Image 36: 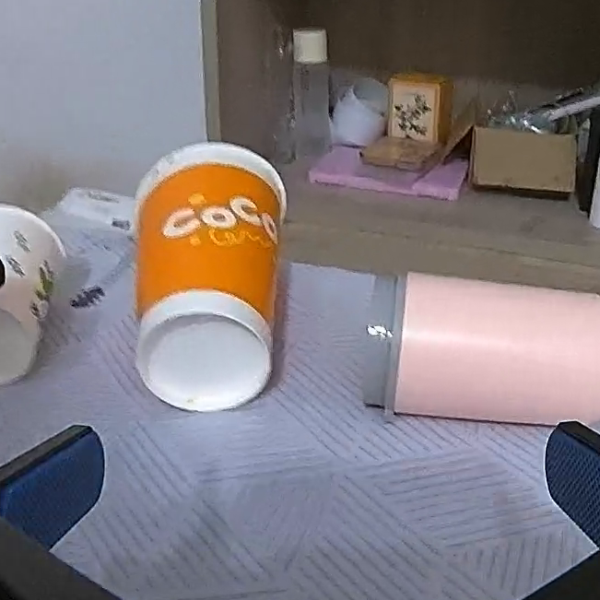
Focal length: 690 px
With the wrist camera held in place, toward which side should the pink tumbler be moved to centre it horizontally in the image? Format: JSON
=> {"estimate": "left"}
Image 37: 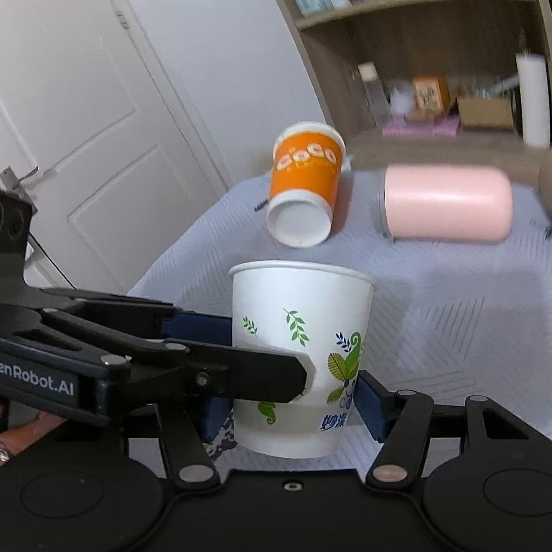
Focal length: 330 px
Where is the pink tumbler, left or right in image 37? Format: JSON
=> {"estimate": "right"}
